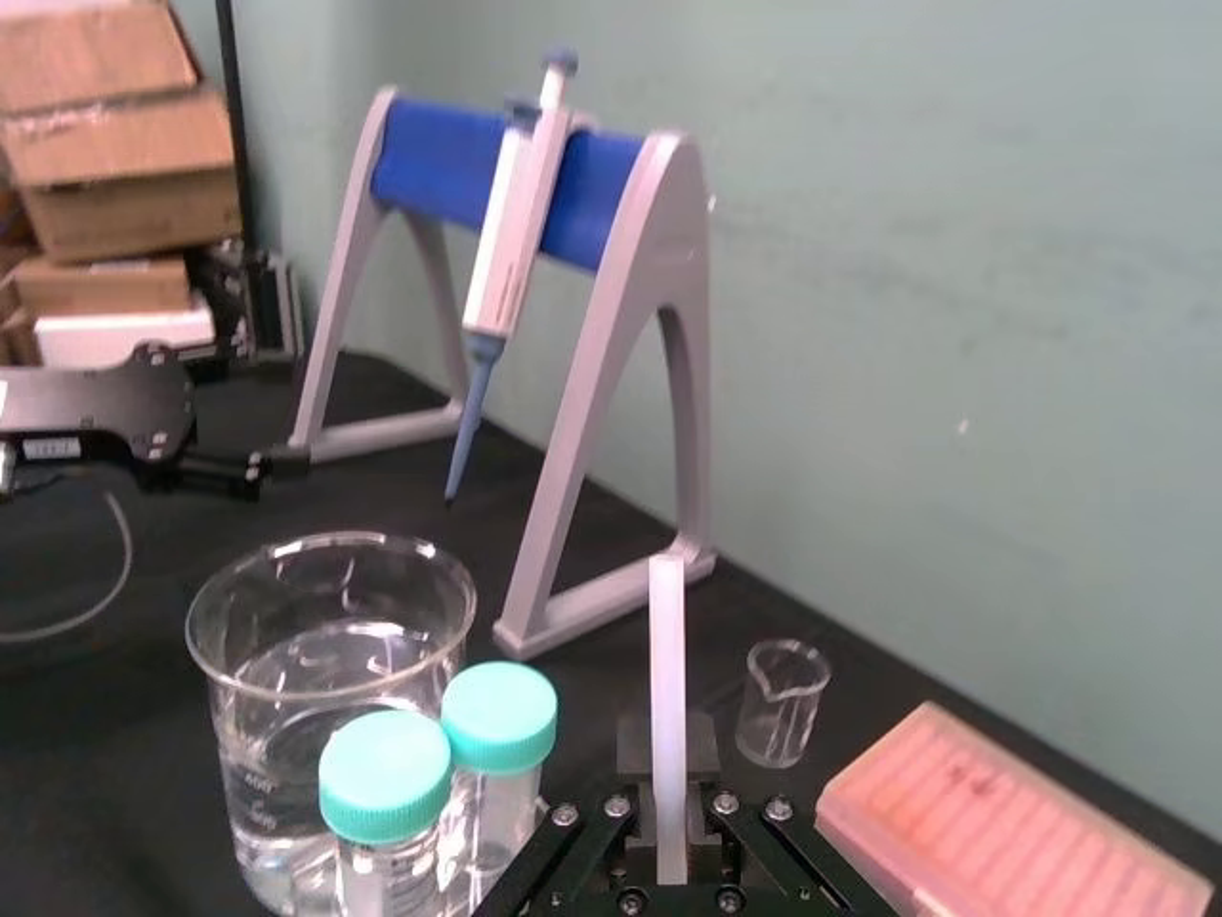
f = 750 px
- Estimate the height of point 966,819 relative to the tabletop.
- 0.05 m
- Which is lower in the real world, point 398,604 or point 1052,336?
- Point 398,604
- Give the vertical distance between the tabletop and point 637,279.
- 0.21 m
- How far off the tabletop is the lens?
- 0.29 m
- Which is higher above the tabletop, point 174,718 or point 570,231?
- Point 570,231
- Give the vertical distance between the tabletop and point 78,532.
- 0.00 m
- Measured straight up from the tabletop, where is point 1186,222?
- 0.25 m
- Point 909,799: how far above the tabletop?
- 0.05 m
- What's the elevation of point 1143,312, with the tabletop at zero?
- 0.19 m
